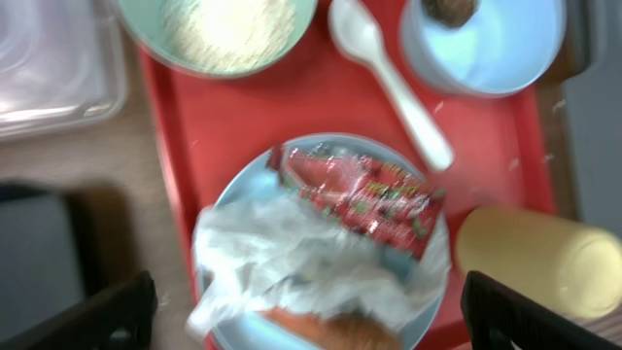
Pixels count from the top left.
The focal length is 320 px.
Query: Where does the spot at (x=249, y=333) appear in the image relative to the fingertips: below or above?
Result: Below
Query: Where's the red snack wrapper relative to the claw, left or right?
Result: Right
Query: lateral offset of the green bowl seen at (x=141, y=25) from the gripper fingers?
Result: Left 3.9 in
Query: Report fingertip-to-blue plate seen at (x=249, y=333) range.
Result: Approx. 6.4 in
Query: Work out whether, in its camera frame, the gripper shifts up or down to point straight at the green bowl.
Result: Up
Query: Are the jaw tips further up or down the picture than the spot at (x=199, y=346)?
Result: Up
